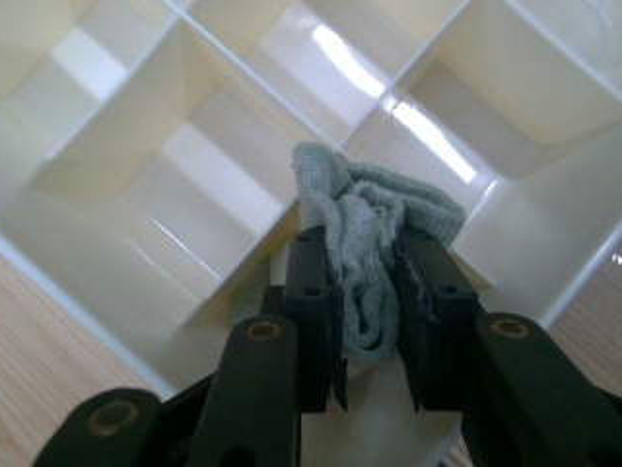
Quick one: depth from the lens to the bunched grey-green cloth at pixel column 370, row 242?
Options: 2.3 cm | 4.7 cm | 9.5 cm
9.5 cm
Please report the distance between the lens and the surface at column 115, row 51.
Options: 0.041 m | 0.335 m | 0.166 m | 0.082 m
0.166 m
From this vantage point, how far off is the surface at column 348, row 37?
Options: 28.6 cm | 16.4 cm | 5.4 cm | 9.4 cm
16.4 cm
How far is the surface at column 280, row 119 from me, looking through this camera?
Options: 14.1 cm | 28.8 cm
14.1 cm
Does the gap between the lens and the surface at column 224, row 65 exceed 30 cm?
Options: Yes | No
No
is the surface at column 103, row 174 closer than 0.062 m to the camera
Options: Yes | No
No
